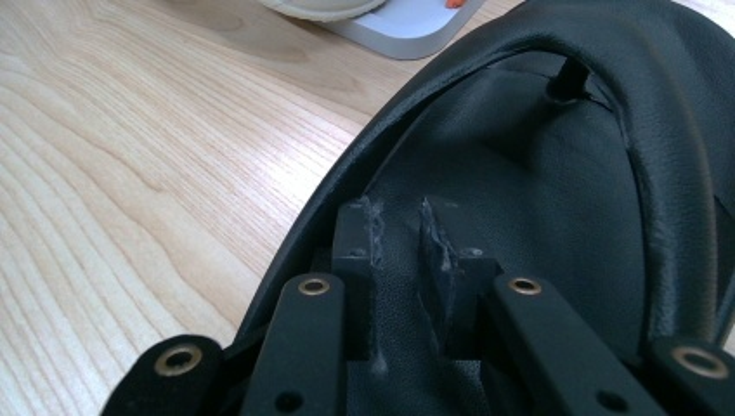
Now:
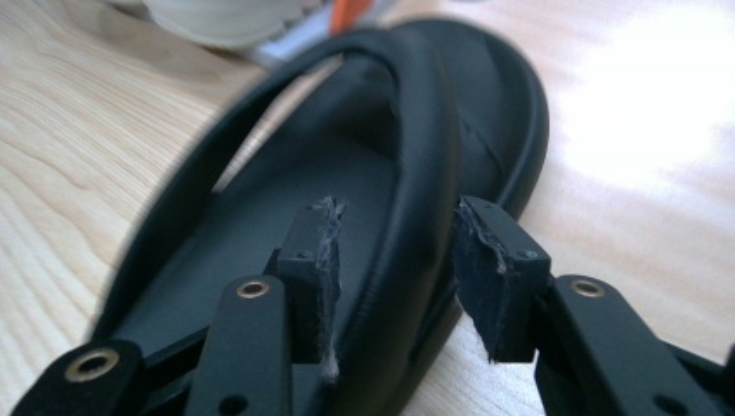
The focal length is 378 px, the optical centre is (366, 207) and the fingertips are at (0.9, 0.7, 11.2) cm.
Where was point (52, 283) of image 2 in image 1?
[135, 308]
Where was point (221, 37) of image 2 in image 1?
[314, 7]
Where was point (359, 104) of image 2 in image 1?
[505, 106]
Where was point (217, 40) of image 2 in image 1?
[310, 11]
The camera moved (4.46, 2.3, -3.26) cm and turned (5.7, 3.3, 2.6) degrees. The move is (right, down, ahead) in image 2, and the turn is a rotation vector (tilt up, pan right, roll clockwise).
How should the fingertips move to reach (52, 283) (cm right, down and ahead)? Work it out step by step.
Match in image 1: (135, 308)
Lens distortion: small
Corrected for the turn = (135, 308) rotated by (-5.7, -3.3, -2.6) degrees = (101, 366)
Disparity in y = 366 - 283 = 83 px
Pixels from centre = 366 - 207 = 159 px
Depth = (focal length * move down - pixels from centre * move ahead) / disparity = (378 * 2.3 - 159 * (-3.26)) / 83 = (869.4 - (-518.34)) / 83 = 1387.74 / 83 = 16.7 cm
Right of the camera = (x - centre x) * depth / focal length = (52 - 366) * 16.7 / 378 = -13.9 cm
Down from the camera = (y - centre y) * depth / focal length = (283 - 207) * 16.7 / 378 = 3.4 cm
Offset = (right, down, depth) - fingertips = (-13.9, 3.4, 16.7) - (0.9, 0.7, 11.2) = (-14.8, 2.7, 5.5) cm
Is that point where the fingertips would close? no
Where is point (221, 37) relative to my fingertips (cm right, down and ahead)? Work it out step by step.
Match in image 1: (314, 7)
Lens distortion: small
Corrected for the turn = (314, 7) rotated by (-5.7, -3.3, -2.6) degrees = (287, 54)
Disparity in x = 287 - 221 = 66 px
Pixels from centre = 287 - 366 = -79 px
Depth = (focal length * move right - pixels from centre * move ahead) / disparity = (378 * 4.46 - (-79) * (-3.26)) / 66 = (1685.88 - 257.54) / 66 = 1428.34 / 66 = 21.6 cm
Right of the camera: about -8.4 cm
Down from the camera: about -9.9 cm
Offset = (right, down, depth) - fingertips = (-8.4, -9.9, 21.6) - (0.9, 0.7, 11.2) = (-9.3, -10.6, 10.4) cm
Is that point where the fingertips would close? no
